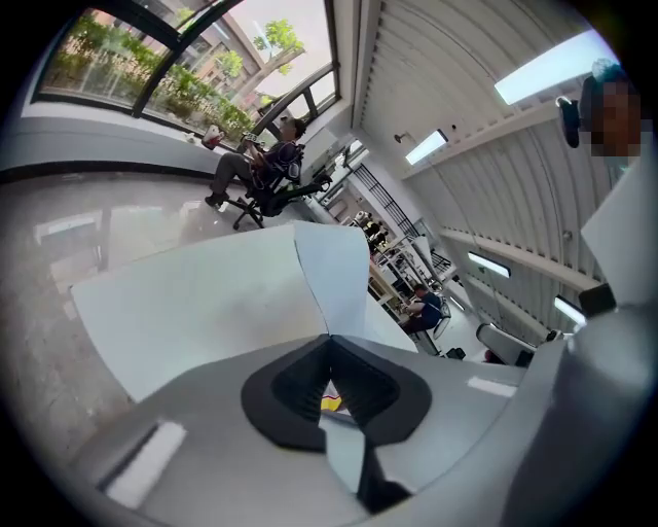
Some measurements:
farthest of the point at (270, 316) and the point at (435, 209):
The point at (435, 209).
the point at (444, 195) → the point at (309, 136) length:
312 cm.
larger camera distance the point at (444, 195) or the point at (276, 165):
The point at (444, 195).
